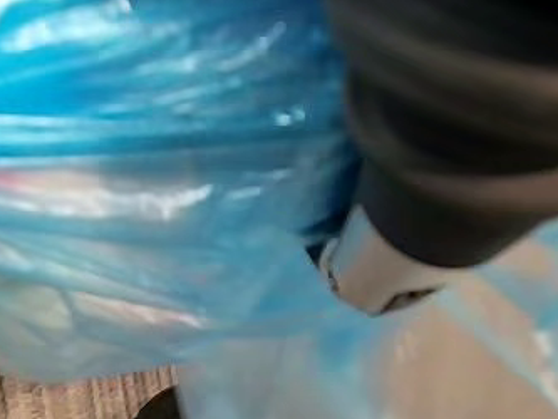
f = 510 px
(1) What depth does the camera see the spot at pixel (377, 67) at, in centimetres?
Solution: 6.3
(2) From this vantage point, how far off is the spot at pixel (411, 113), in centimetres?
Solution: 6.3
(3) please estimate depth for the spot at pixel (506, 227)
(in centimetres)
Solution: 7.7
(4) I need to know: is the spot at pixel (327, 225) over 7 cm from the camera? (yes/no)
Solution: Yes
